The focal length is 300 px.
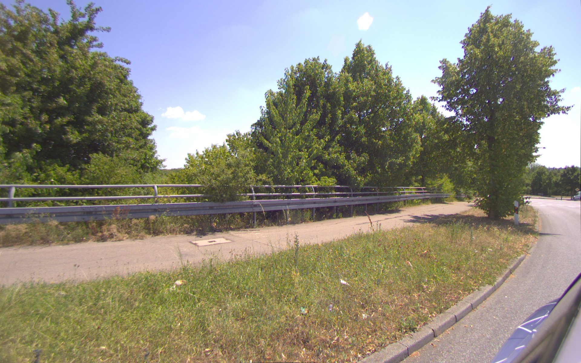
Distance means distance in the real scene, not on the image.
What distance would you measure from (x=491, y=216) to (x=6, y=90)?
55.3ft

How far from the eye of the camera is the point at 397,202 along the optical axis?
54.9 feet

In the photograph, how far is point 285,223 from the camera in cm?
958

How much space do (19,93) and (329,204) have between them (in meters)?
9.75

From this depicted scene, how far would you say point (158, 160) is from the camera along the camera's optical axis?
42.8 ft

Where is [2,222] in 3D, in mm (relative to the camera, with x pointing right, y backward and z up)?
(-5415, -5733, -822)

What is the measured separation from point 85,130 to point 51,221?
344 centimetres

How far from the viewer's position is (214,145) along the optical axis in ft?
31.1

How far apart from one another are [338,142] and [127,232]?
974cm

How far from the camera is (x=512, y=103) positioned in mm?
11031

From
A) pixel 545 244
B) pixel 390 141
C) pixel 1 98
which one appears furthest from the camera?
pixel 390 141

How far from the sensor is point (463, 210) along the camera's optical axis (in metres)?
15.2

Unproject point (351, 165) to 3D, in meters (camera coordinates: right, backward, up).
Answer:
(2.61, -12.15, 0.50)

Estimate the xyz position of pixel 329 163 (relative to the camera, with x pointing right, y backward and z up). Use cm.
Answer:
(171, -1200, 58)

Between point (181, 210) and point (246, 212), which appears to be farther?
point (246, 212)

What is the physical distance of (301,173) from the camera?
35.1 feet

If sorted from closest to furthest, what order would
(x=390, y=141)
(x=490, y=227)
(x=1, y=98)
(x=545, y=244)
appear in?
1. (x=1, y=98)
2. (x=545, y=244)
3. (x=490, y=227)
4. (x=390, y=141)

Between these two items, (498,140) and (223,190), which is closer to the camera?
(223,190)

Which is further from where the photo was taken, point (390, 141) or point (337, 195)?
point (390, 141)

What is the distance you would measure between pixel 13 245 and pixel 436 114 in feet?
87.9

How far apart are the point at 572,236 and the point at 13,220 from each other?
14.0m

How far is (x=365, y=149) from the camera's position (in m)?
15.5

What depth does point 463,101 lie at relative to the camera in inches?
472
